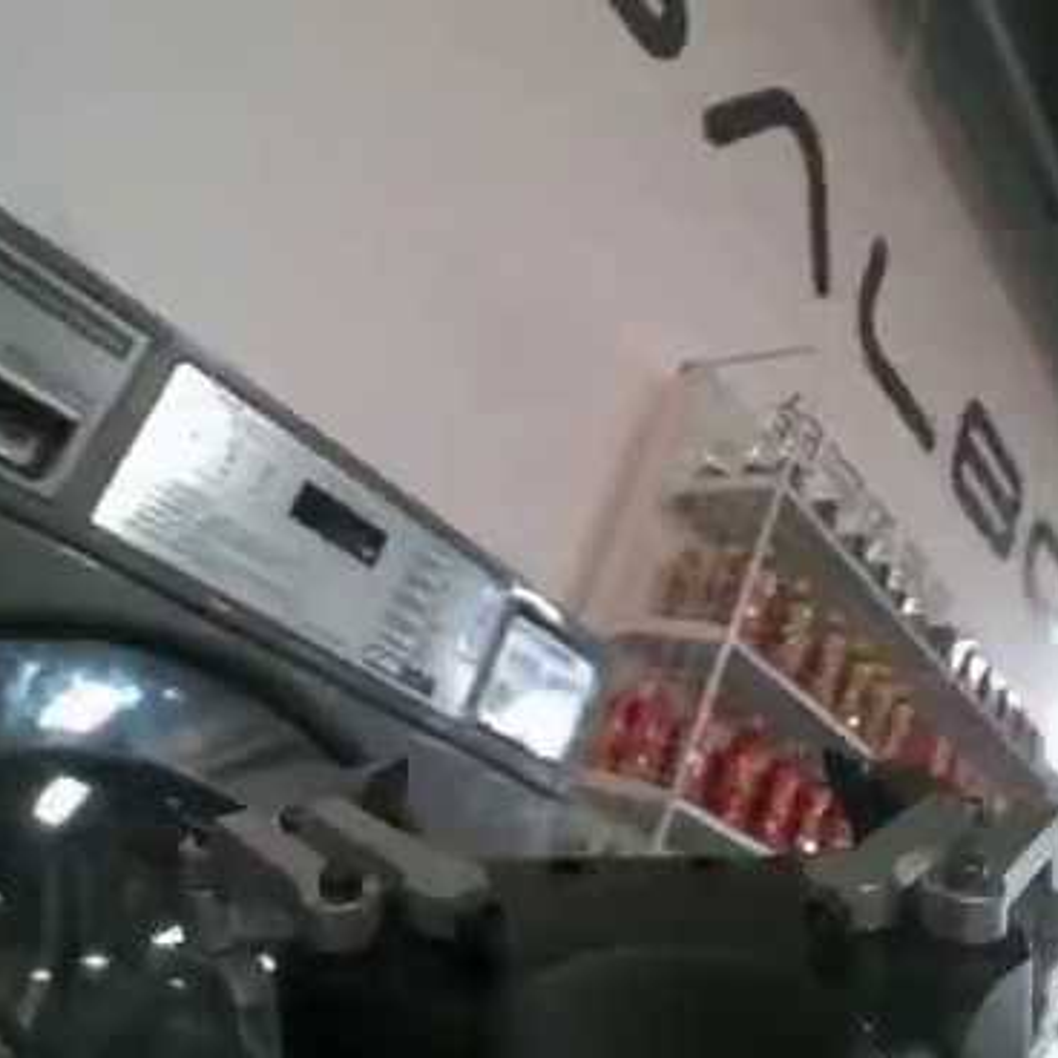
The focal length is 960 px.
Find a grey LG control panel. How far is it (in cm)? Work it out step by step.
Position in the image: (268, 518)
Edges: (49, 531), (170, 329)
Span in the image = sqrt((170 - 49)^2 + (531 - 329)^2) = 235 px
True span ≈ 13.2 cm
Distance = focal length * true span / span in the image = 960 * 13.2 / 235 = 53.9 cm
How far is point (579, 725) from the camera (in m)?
0.82
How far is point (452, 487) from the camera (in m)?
1.82
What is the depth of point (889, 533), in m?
3.20
